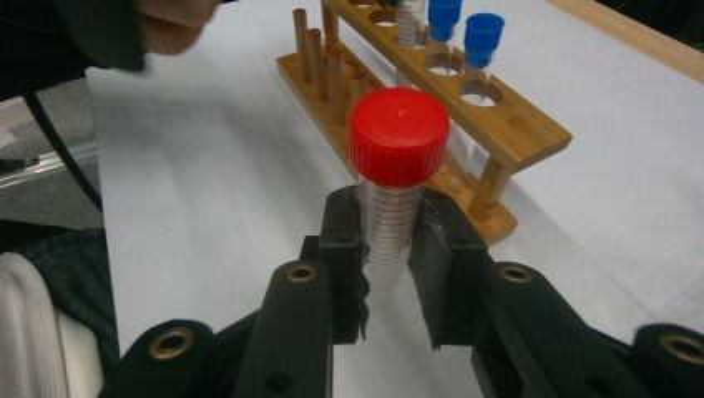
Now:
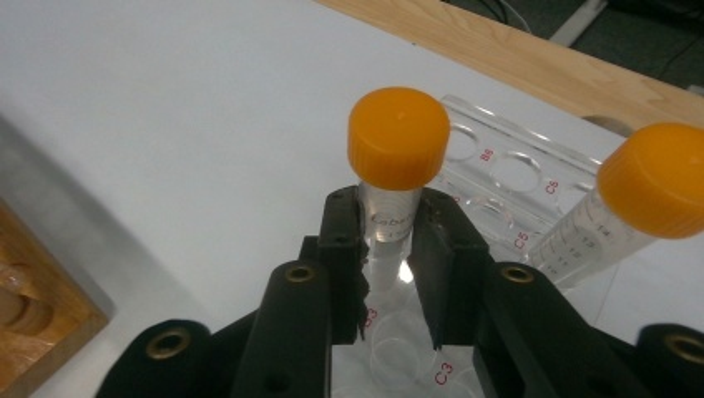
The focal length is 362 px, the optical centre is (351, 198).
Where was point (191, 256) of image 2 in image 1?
[566, 211]
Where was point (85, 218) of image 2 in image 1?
[473, 158]
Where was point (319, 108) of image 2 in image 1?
[658, 136]
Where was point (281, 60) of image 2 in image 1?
[614, 89]
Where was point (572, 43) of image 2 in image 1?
out of view
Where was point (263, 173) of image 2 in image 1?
[615, 171]
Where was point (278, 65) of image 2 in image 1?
[611, 92]
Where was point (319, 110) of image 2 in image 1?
[658, 137]
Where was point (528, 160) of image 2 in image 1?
out of view
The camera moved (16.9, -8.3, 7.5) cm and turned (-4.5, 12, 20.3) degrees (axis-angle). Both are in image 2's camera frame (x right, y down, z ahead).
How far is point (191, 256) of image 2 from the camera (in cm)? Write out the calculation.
Match in image 1: (566, 211)
Lens distortion: small
Corrected for the turn = (566, 211) rotated by (4.5, -12, -20.3) degrees = (463, 127)
Shift in x = 463 - 191 = 272 px
Pixels from centre = 463 - 351 = 112 px
Depth = (focal length * move right - pixels from centre * move ahead) / shift = (362 * 16.9 - 112 * 7.5) / 272 = (6117.8 - 840) / 272 = 5277.8 / 272 = 19.4 cm
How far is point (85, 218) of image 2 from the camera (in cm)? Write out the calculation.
Match in image 1: (473, 158)
Lens distortion: small
Corrected for the turn = (473, 158) rotated by (4.5, -12, -20.3) degrees = (370, 106)
Shift in x = 370 - 85 = 285 px
Pixels from centre = 370 - 351 = 19 px
Depth = (focal length * move right - pixels from centre * move ahead) / shift = (362 * 16.9 - 19 * 7.5) / 285 = (6117.8 - 142.5) / 285 = 5975.3 / 285 = 21.0 cm
